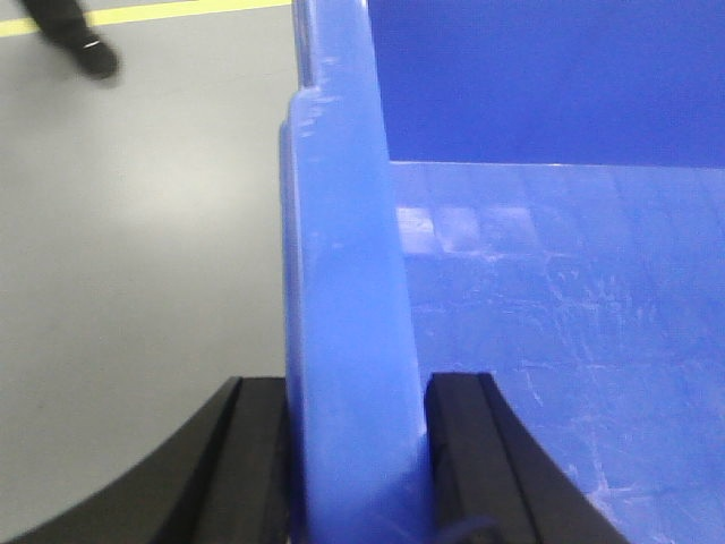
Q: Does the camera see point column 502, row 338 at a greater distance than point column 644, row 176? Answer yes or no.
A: No
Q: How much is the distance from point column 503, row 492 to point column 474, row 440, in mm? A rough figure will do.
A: 12 mm
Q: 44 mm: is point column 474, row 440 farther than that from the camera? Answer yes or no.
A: Yes
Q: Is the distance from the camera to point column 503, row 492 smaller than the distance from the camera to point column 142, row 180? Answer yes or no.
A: Yes
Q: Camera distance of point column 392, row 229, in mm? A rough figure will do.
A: 115 mm
